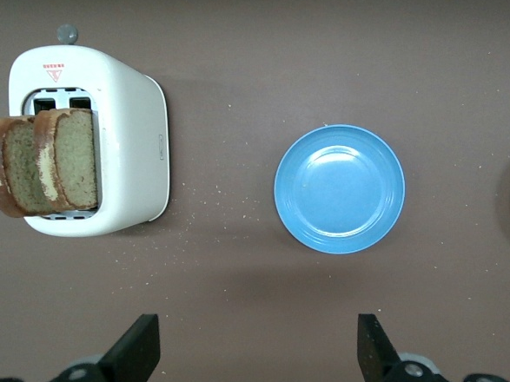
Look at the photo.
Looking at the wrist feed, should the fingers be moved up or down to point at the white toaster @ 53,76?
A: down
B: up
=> B
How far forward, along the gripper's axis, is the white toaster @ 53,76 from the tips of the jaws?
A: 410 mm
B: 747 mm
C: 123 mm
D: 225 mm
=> D
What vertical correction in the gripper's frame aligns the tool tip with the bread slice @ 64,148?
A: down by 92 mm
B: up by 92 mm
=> B
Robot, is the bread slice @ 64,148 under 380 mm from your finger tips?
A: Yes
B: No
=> A
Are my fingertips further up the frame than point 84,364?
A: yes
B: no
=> A
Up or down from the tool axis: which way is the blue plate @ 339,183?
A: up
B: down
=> A
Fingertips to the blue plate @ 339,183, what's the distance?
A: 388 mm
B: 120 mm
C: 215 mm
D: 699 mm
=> A
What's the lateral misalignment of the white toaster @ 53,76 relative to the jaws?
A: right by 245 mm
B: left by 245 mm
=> B
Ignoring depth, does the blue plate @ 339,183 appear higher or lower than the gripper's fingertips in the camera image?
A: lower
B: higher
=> B
